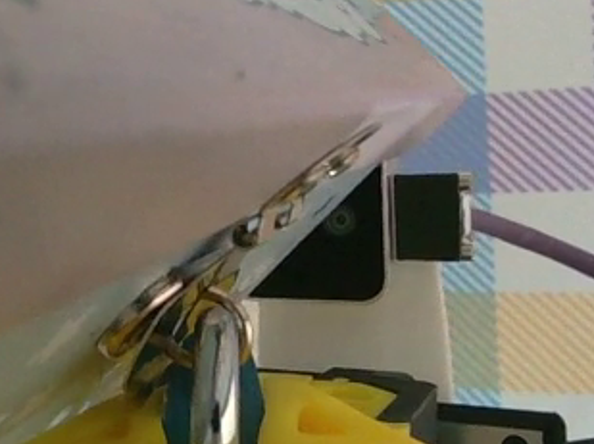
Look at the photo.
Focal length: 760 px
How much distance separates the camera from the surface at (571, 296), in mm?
693 mm
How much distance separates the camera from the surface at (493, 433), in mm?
190 mm
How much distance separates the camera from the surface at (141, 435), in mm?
80 mm
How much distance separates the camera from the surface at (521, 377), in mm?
710 mm
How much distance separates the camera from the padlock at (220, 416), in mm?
79 mm
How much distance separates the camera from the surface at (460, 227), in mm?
208 mm
